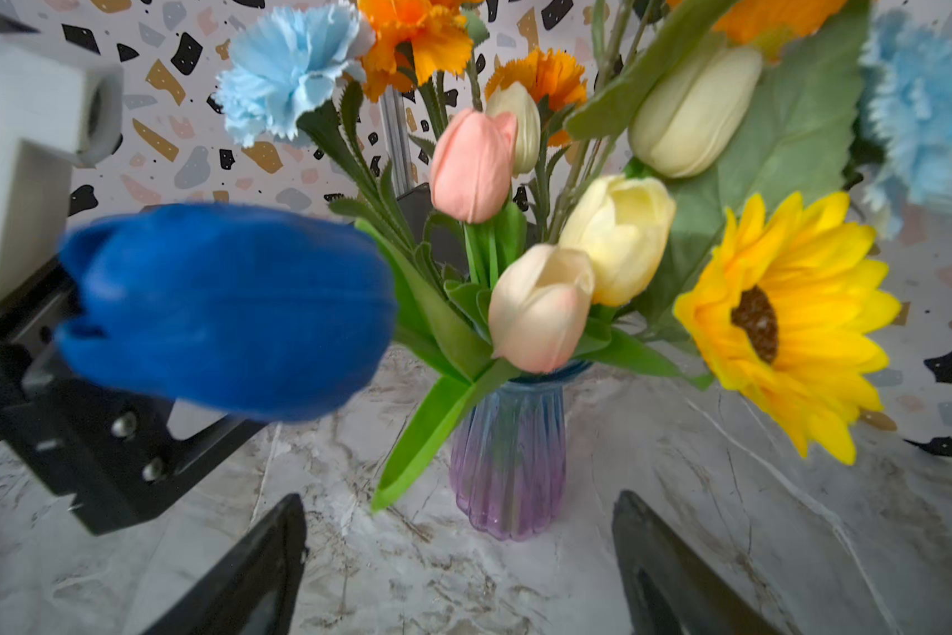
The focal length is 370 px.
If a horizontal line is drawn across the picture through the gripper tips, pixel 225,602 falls below it.
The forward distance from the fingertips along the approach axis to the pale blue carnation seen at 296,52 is 0.09 m.
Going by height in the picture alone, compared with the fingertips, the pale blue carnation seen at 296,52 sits higher.
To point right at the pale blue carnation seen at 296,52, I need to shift 0.06 m left and 0.10 m up.
